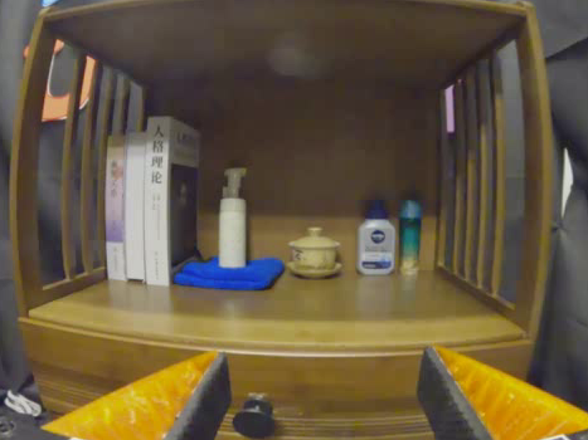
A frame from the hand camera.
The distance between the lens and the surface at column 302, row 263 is sixty-three centimetres.
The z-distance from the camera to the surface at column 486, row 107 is forty-seven centimetres.
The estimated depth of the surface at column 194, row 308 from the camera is forty-six centimetres.
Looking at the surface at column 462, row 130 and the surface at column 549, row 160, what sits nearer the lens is the surface at column 549, row 160.
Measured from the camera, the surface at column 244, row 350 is thirty-six centimetres away.
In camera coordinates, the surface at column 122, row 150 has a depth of fifty-five centimetres.
